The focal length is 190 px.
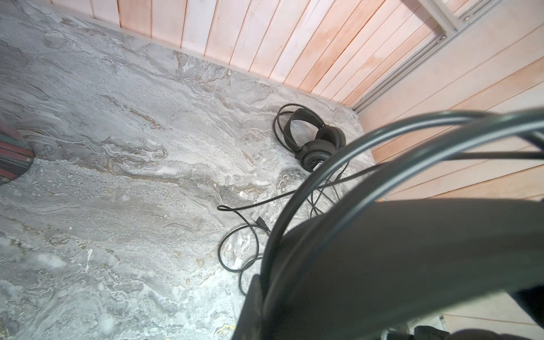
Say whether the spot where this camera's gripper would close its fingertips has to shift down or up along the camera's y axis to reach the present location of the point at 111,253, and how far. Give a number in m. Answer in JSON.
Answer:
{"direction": "down", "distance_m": 0.063}

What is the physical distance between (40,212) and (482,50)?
3.655ft

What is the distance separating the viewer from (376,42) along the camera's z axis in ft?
2.115

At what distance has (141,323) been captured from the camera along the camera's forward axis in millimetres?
284

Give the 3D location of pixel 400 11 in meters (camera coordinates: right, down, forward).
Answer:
(0.401, -0.458, 0.570)

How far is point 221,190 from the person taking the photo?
421mm

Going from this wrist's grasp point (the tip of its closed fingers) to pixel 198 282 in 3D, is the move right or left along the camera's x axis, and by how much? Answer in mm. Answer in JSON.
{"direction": "left", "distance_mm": 119}

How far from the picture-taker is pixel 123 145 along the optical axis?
359 mm

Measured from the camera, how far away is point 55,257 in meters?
0.267

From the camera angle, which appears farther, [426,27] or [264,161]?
[426,27]

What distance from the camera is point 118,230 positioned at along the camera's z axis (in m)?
0.311

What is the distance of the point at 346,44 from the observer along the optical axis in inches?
24.94

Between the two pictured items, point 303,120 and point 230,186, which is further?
point 303,120

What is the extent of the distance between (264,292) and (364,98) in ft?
3.222

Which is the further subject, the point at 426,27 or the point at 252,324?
the point at 426,27

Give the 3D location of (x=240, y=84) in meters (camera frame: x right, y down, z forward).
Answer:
(-0.078, -0.254, 0.572)

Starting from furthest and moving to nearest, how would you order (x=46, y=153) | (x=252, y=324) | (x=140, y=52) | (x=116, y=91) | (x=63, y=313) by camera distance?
(x=140, y=52), (x=116, y=91), (x=46, y=153), (x=63, y=313), (x=252, y=324)

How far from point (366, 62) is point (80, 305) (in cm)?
95.6

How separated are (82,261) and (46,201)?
100mm

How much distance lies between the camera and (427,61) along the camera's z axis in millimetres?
693

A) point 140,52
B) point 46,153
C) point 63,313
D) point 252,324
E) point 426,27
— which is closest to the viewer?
point 252,324

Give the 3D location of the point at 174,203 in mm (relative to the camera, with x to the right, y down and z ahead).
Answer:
(-175, 51, 366)

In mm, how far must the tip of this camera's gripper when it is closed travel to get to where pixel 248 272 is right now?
321

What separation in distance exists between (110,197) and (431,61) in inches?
40.11

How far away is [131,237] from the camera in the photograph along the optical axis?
1.035ft

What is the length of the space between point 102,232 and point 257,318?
34.9 centimetres

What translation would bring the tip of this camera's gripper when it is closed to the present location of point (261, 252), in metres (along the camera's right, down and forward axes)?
(-0.010, 0.105, 0.317)
